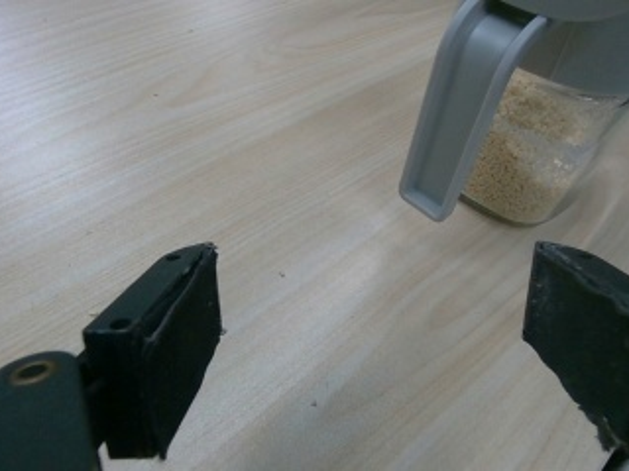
Pick the farther one: the surface at (173, 106) or the surface at (6, 193).
The surface at (173, 106)
How far is the surface at (24, 242) away from the surface at (219, 55)?
15.3 centimetres
I'm trying to figure out if the surface at (219, 55) or the surface at (24, 242) is closer to the camera. Which?
The surface at (24, 242)
Check whether the distance from the camera to the surface at (421, 281) is below 22 centimetres.
Yes
Give an estimate of the distance between the surface at (517, 226) and the surface at (6, 193).
22.1 centimetres
Tell me the distance from the camera to the surface at (517, 226).
18.3 centimetres
What distance separates the surface at (69, 273) from the camera?
16.5 centimetres
